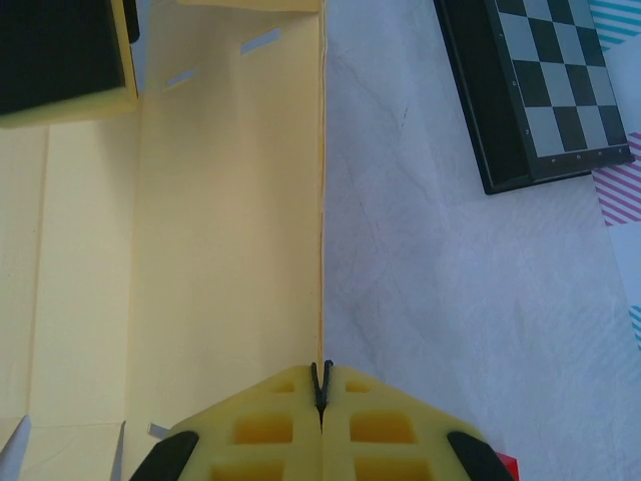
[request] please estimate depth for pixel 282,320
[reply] about 0.121 m
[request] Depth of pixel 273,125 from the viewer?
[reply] about 0.132 m
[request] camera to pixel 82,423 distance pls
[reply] about 0.162 m
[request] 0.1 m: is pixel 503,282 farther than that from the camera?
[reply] yes
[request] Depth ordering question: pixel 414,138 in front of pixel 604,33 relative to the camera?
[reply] yes
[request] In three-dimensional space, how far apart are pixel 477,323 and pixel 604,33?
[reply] about 0.331 m
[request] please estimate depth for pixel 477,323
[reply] about 0.302 m
